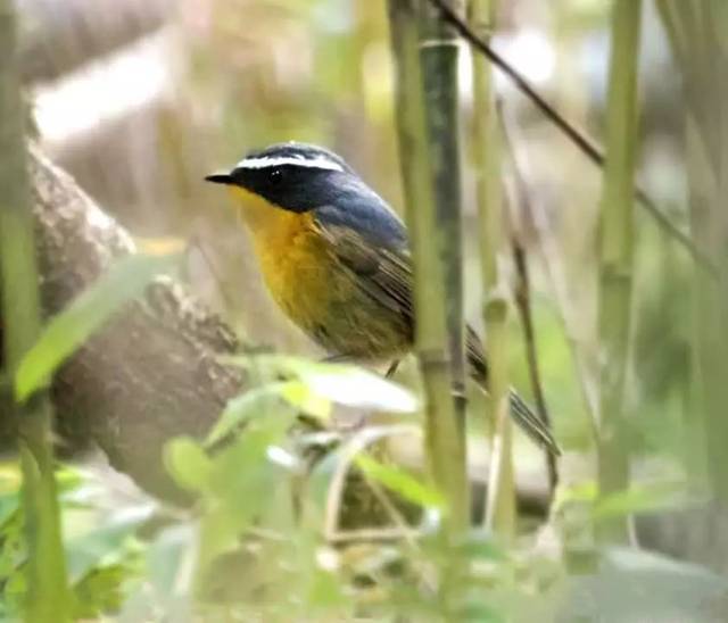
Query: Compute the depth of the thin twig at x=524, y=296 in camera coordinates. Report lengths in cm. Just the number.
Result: 66.2
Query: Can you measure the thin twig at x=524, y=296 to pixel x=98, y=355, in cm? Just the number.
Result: 13.8
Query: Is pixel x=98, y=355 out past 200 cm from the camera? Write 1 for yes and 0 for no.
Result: 0
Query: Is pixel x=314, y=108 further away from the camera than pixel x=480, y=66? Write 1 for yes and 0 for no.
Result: 1
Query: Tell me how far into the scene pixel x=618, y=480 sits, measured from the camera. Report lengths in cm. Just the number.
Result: 49.5
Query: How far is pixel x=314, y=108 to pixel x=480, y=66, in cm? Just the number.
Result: 38.6
